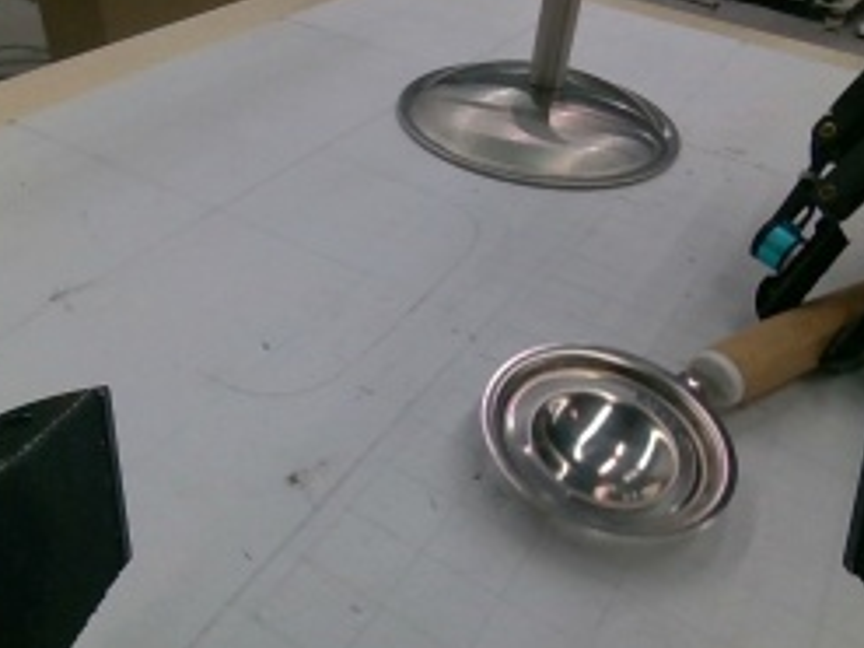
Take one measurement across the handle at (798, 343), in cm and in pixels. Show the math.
Physical span: about 2.1 cm
Opposite edges: (784, 314), (812, 370)
Span in pixels = sqrt((812 - 784)^2 + (370 - 314)^2) = 63 px
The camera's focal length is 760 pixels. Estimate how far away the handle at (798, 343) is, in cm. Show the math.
Depth = focal length * physical span / span in pixels = 760 * 2.1 / 63 = 25.3 cm
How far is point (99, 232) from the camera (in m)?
0.294
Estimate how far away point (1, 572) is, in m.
0.067
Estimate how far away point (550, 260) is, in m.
0.306
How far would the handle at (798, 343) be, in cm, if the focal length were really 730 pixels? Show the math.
Depth = focal length * physical span / span in pixels = 730 * 2.1 / 63 = 24.3 cm
